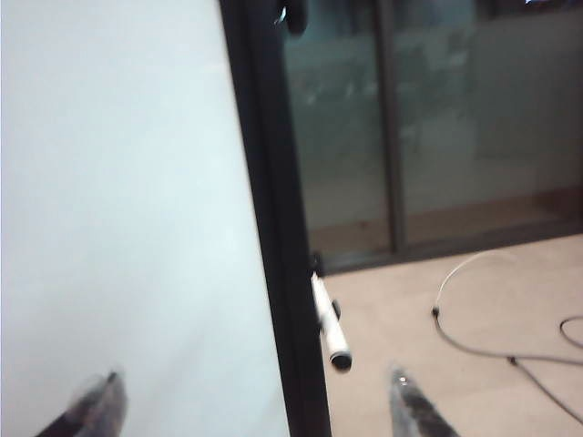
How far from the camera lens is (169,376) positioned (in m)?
0.351

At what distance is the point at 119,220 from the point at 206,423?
0.199 meters

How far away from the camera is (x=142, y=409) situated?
35.8 centimetres

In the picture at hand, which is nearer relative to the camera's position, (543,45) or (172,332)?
(172,332)

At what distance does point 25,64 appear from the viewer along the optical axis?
265 mm

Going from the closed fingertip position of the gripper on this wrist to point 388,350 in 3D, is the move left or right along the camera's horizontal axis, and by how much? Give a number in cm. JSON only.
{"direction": "right", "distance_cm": 35.8}

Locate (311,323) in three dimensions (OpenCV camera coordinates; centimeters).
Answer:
(1.2, 8.6, 33.3)

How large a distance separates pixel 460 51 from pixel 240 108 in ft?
6.250

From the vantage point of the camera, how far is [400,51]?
6.018 feet

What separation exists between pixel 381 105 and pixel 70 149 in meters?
1.747

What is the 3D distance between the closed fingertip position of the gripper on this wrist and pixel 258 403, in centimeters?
30.4

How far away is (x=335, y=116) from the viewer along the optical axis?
1857 millimetres

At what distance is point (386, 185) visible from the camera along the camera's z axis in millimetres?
2007

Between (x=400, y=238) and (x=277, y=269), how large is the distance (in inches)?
72.86

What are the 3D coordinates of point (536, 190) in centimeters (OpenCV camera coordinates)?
(124.6, -13.8, 216.9)

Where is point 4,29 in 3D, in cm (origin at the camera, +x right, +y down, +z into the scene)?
(-18.3, -11.7, 25.7)

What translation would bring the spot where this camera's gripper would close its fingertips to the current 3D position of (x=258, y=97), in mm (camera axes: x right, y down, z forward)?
(-17, -118, 183)

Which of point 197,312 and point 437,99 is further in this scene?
point 437,99

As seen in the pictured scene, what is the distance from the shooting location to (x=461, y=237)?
7.191 feet

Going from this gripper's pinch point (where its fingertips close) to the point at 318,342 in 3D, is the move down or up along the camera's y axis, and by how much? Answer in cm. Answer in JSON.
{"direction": "down", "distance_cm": 6.6}

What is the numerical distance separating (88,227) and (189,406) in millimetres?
179

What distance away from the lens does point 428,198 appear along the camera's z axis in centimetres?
208.5

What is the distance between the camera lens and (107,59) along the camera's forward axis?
0.887ft

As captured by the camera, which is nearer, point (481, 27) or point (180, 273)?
point (180, 273)

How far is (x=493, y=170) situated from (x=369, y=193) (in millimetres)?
659
